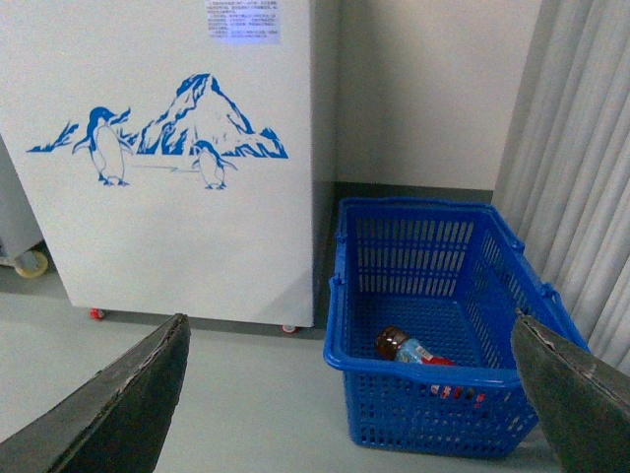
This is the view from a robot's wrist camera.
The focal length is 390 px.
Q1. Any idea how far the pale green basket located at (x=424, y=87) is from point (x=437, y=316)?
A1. not in this picture

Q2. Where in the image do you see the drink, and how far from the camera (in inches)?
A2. (x=409, y=349), 28.2 in

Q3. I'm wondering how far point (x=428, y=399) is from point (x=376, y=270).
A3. 15.5 in

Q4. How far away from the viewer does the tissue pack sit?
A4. not in this picture

